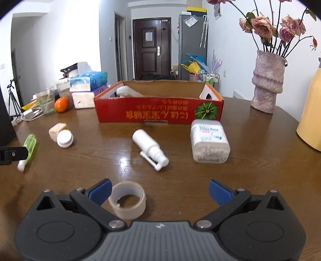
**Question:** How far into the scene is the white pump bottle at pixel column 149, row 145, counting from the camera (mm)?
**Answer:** Approximately 254 millimeters.

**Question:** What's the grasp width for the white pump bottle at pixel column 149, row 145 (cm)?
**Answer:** I'd put it at 3.7 centimeters.

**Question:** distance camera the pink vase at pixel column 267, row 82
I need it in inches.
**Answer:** I'd say 15.8 inches.

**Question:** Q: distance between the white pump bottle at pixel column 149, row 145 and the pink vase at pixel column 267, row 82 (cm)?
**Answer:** I'd say 48.9 centimeters.

